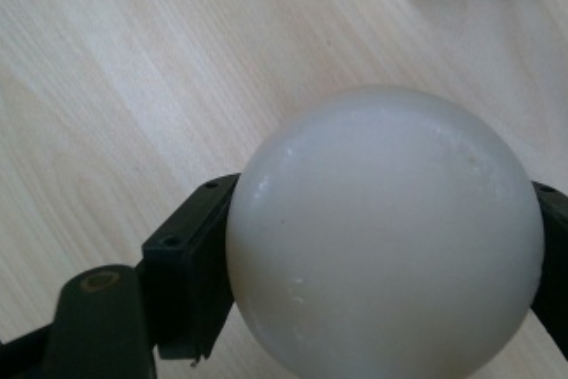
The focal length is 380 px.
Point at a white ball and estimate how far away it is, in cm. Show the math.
Location: (385, 231)
Edge pixels: (228, 233), (542, 233)
Apparent span = 542 − 228 = 314 px
Physical span ≈ 6.3 cm
Depth = focal length × physical span / apparent span = 380 × 6.3 / 314 = 7.6 cm
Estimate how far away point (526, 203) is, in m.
0.074
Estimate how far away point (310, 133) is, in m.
0.072
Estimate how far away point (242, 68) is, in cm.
15.1
